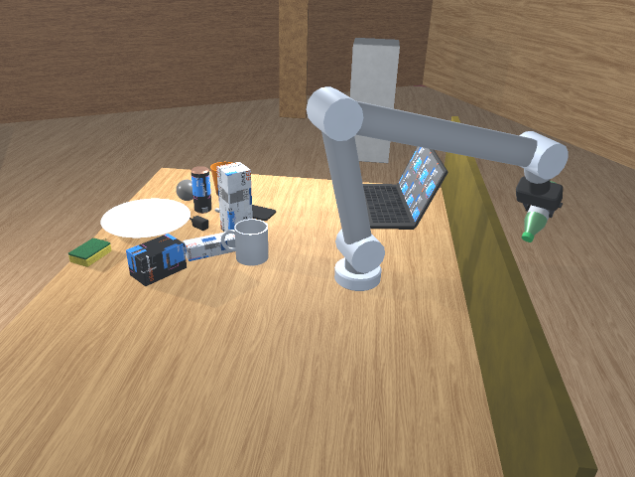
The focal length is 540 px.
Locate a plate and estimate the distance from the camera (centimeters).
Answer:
[145, 218], 157.8 centimeters

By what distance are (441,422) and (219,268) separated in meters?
0.67

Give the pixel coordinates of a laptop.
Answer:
(407, 194)

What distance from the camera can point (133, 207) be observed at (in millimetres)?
1616

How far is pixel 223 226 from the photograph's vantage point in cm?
151.5

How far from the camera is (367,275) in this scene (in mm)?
1288

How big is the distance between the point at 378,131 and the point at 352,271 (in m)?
0.35

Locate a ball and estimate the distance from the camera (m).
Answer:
(185,190), 1.654 m

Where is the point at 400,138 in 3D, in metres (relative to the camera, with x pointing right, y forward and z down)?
(0.175, 1.134, -0.210)

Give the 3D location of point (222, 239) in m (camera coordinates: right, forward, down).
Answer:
(-0.243, 1.381, 0.004)

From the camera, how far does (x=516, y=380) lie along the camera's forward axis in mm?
831

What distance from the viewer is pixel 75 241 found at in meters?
2.66

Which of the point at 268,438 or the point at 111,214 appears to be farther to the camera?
the point at 111,214

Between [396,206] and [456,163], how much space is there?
9.04 inches

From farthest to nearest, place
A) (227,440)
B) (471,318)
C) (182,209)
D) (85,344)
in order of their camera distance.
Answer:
(182,209) → (471,318) → (85,344) → (227,440)

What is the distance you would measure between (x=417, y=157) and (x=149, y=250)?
89.8cm

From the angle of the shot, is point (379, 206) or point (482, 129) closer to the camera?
point (482, 129)

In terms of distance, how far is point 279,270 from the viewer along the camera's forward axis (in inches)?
53.54

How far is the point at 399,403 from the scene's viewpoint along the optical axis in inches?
38.70

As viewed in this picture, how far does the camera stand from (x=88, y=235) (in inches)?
107.11
